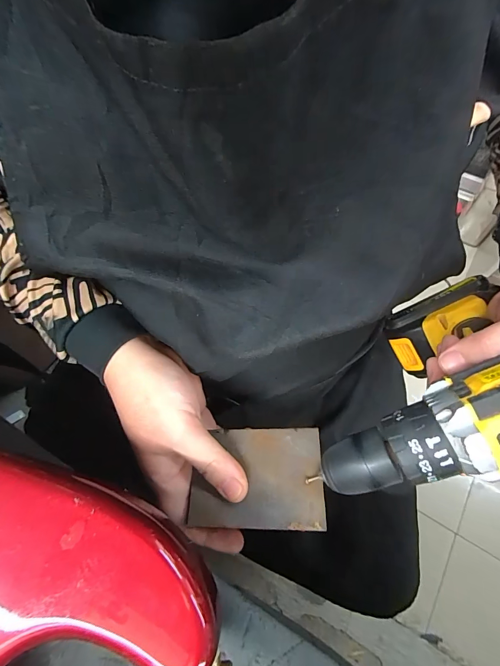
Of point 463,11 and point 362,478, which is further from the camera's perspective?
point 362,478

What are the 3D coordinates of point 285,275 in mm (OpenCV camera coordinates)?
(26, -42, 236)

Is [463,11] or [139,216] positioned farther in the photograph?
[139,216]

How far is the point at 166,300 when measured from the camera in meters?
0.25

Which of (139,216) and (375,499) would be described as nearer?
(139,216)

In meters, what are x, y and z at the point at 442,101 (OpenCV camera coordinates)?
(0.093, -0.112, 0.158)

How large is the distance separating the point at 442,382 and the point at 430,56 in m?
0.18

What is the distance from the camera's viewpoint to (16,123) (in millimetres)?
161

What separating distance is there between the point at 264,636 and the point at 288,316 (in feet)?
0.62

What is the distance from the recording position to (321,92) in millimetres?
151

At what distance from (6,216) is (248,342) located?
24.5 centimetres

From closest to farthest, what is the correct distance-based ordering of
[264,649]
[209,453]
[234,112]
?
[234,112] < [264,649] < [209,453]

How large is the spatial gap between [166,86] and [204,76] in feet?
0.05

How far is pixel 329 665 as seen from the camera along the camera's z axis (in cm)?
17.7

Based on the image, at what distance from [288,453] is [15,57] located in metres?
0.28

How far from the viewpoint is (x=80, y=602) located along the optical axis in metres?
0.15

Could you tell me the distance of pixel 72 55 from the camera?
14.5cm

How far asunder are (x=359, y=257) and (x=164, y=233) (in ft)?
0.43

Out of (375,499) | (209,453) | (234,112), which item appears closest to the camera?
(234,112)

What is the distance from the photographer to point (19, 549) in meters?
0.16

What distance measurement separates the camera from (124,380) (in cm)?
24.3

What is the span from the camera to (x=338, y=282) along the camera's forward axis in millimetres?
223

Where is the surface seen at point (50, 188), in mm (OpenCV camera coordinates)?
(-115, -83, 188)
